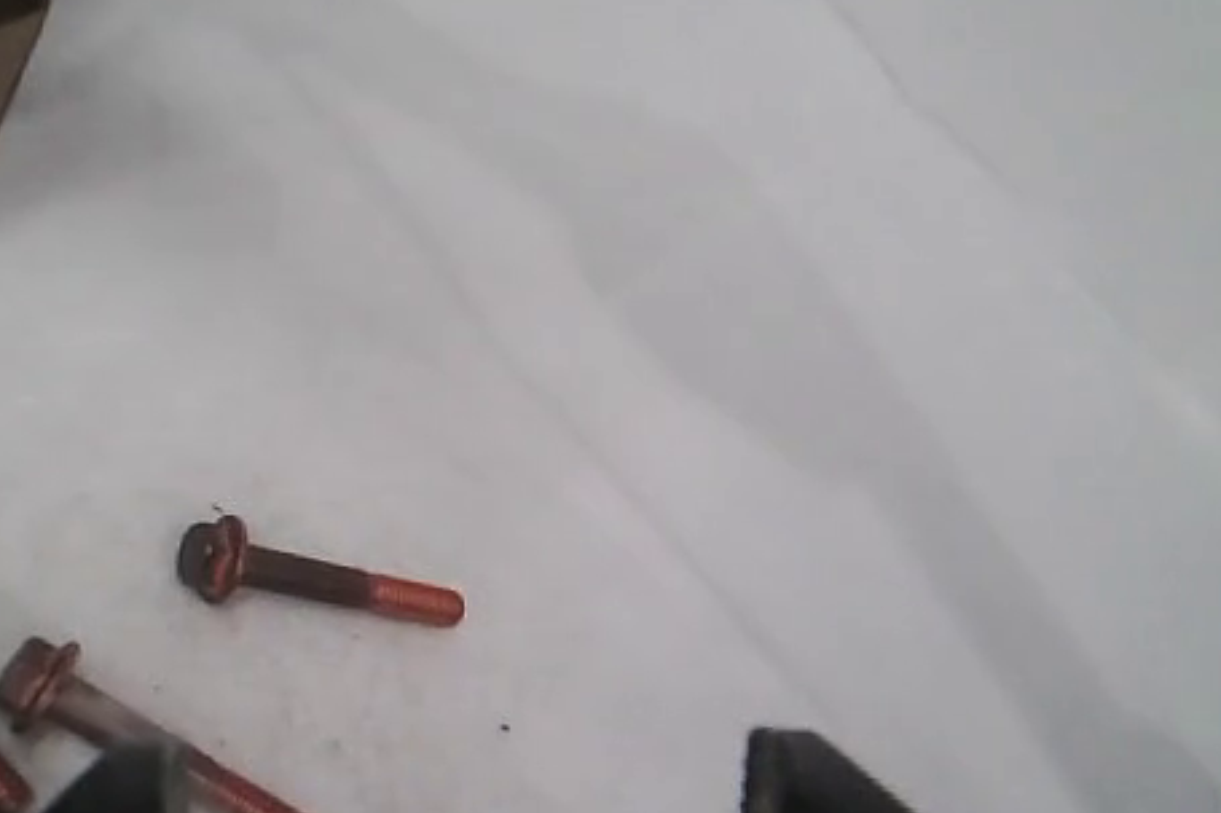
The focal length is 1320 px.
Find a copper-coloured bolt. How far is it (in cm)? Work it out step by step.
Location: (36, 688)
Edge pixels: (5, 668), (286, 802)
Span in the image = √((286 − 5)² + (802 − 668)²) = 311 px
Physical span ≈ 6.3 cm
Depth = focal length × physical span / span in the image = 1320 × 6.3 / 311 = 26.7 cm
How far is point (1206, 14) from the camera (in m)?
0.52
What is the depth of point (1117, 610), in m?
0.48
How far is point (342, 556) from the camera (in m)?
0.32
